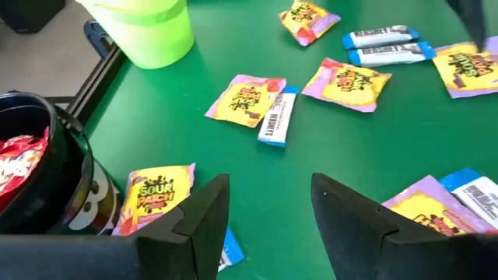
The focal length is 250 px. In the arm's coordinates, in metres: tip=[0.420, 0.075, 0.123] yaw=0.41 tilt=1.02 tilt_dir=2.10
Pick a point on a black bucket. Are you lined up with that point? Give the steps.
Black bucket: pixel (59, 190)
Where the gripper would land if lowered straight down: (294, 256)
Error right in the picture ~ -0.161 m
Error up in the picture ~ 0.032 m
Picture right, in the arm's axes = (cos(yaw), sin(yaw)) = (cos(0.41), sin(0.41)) = (0.917, 0.399)
Picture up, in the arm's axes = (-sin(yaw), cos(yaw)) = (-0.399, 0.917)
Move = error right * picture right + error up * picture up = -0.161 * (0.917, 0.399) + 0.032 * (-0.399, 0.917) = (-0.160, -0.035) m
Goal = tip + move = (0.420, 0.075) + (-0.160, -0.035) = (0.260, 0.040) m
Distance to move = sqrt((-0.160)**2 + (-0.035)**2) = 0.164 m
Lined up (within 0.02 m)? 0.164 >= 0.02, so no
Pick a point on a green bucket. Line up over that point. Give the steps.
Green bucket: pixel (145, 24)
Where the gripper would land if lowered straight down: (294, 256)
Error right in the picture ~ -0.157 m
Error up in the picture ~ 0.268 m
Picture right, in the arm's axes = (cos(yaw), sin(yaw)) = (cos(0.41), sin(0.41)) = (0.917, 0.399)
Picture up, in the arm's axes = (-sin(yaw), cos(yaw)) = (-0.399, 0.917)
Move = error right * picture right + error up * picture up = -0.157 * (0.917, 0.399) + 0.268 * (-0.399, 0.917) = (-0.251, 0.183) m
Goal = tip + move = (0.420, 0.075) + (-0.251, 0.183) = (0.169, 0.258) m
Distance to move = sqrt((-0.251)**2 + 0.183**2) = 0.311 m
Lined up to begin with (within 0.02 m)? 0.311 >= 0.02, so no
